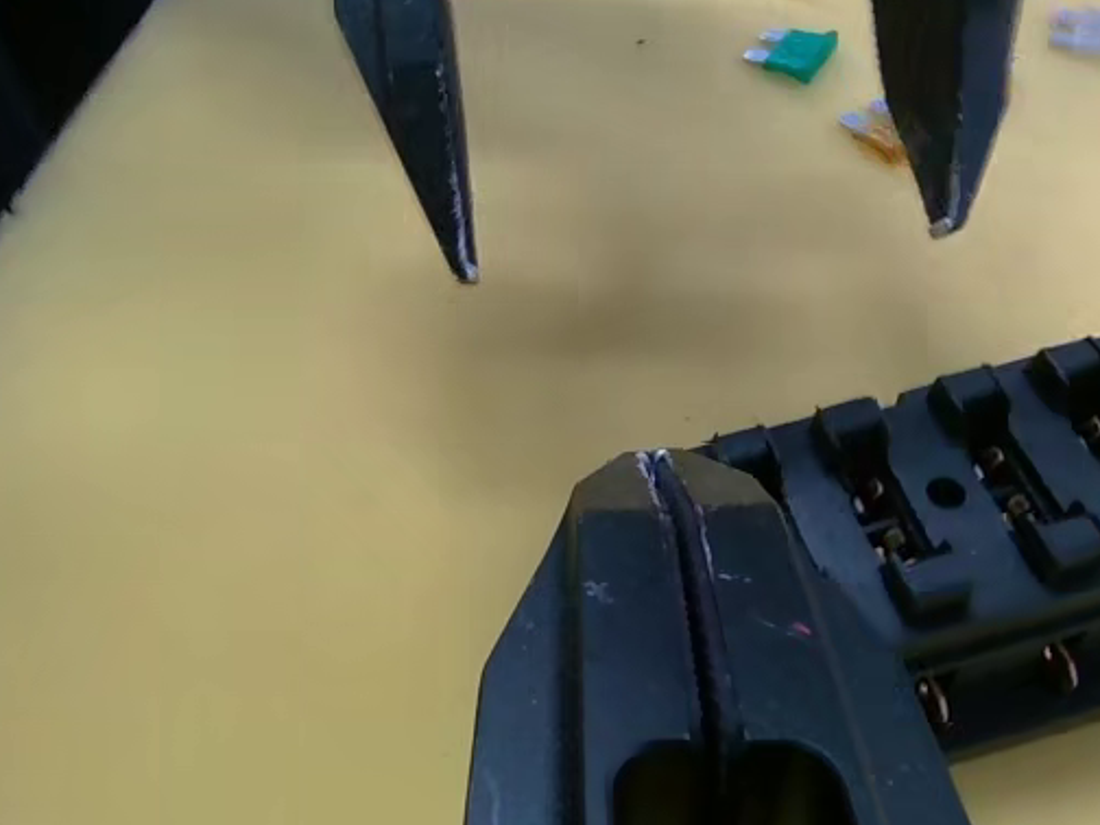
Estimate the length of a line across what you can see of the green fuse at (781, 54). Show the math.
Real span ≈ 2.0 cm
Endpoints: (745, 52), (828, 57)
Span in pixels = √((828 - 745)² + (57 - 52)²) = 83 px
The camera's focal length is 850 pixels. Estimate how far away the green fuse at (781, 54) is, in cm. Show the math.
Distance = focal length · real span / span in pixels = 850 · 2.0 / 83 = 20.5 cm
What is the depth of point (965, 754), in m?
0.11
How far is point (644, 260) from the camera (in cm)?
16.4
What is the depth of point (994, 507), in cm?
11.2
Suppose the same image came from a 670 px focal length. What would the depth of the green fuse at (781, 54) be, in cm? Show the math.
Distance = focal length · real span / span in pixels = 670 · 2.0 / 83 = 16.1 cm
